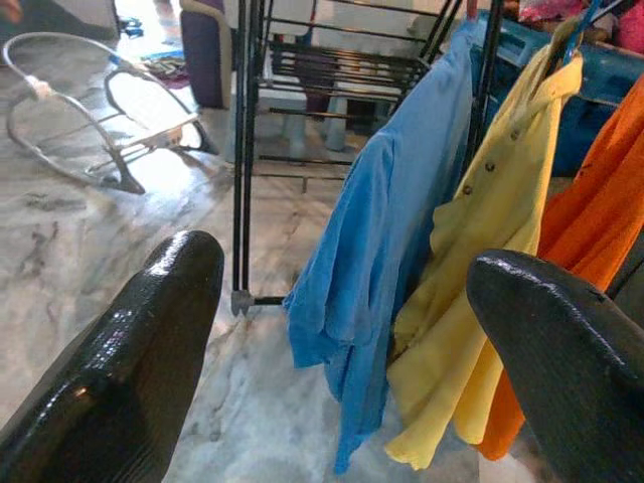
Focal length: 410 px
What depth would a depth sensor at the camera report for the spot at column 566, row 297?
1: 72 millimeters 2: 157 millimeters
=> 1
Estimate the distance that separates the spot at column 566, row 297 and the black rack seen at column 247, row 151.
1: 886 millimeters 2: 585 millimeters 3: 387 millimeters 4: 1340 millimeters
=> 1
Could you estimate how far the black rack seen at column 247, row 151 is from the camera?
1: 2937 millimeters 2: 504 millimeters 3: 907 millimeters 4: 1632 millimeters
=> 3
Is the spot at column 61, row 242 farther from the camera than the spot at column 543, row 324, or is it the other way around?
1: the spot at column 61, row 242 2: the spot at column 543, row 324
=> 1
Which lies at the greater depth: the spot at column 72, row 226 or the spot at column 30, row 366?
1: the spot at column 72, row 226 2: the spot at column 30, row 366
=> 1
How distant is the spot at column 61, row 242 from the spot at column 30, row 366?
1: 404 millimeters 2: 84 millimeters 3: 239 millimeters 4: 142 millimeters
=> 1
In this picture, how far from the camera is the spot at column 512, row 210?
1: 458 millimeters 2: 707 millimeters
=> 1
